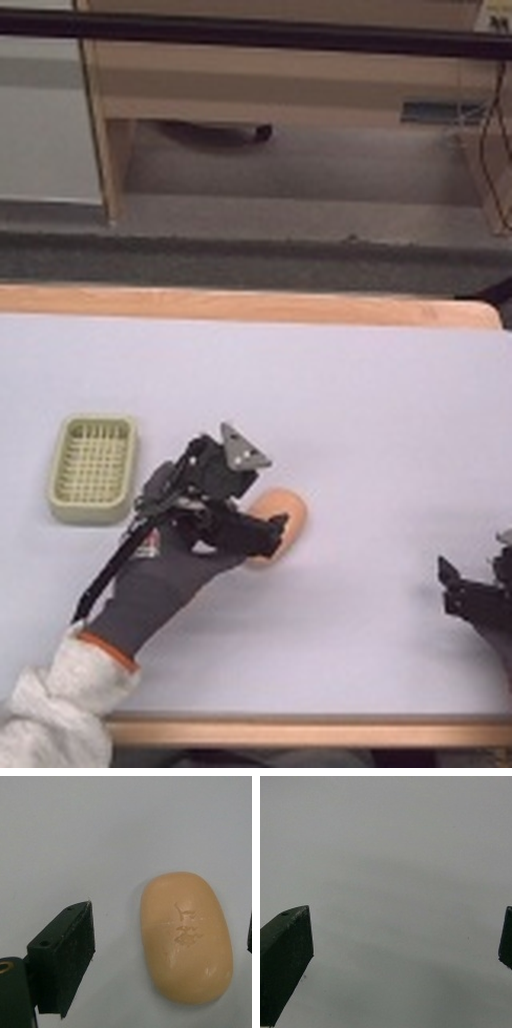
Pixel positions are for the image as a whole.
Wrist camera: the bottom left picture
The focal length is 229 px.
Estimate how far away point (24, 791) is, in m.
0.240
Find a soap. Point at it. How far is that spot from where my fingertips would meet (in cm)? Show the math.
Where the fingertips would meet: at (167, 917), depth ≈ 11.4 cm
Soap: at (187, 936), depth ≈ 14.2 cm
Ahead = object depth - fingertip depth = 14.2 - 11.4 = 2.8 cm
Right of the fingertips ≈ 1.5 cm
Down from the fingertips ≈ 1.4 cm
Straight-line distance = sqrt(ahead^2 + right^2 + down^2) = sqrt(2.8^2 + 1.5^2 + 1.4^2) = 3.5 cm
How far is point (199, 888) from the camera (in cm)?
16.0
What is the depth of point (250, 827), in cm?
21.0
